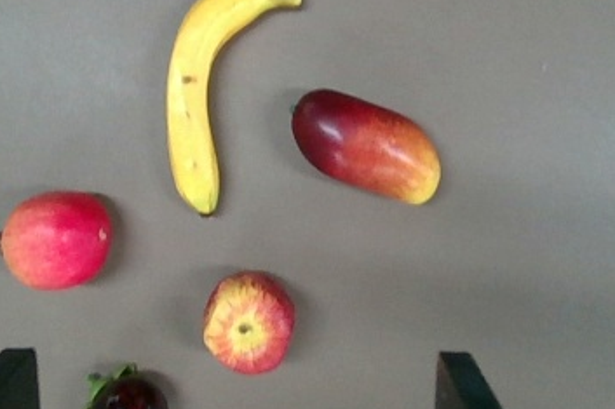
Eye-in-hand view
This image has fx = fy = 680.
Operator: to reach the banana located at (229, 6) the gripper should move how much each direction in its frame
In cm, please.
Robot: That's 2.9 cm left, 12.7 cm up and 36.9 cm forward.
Operator: Range to the apple located at (248, 314)? In cm, please.
Robot: Around 48.8 cm.
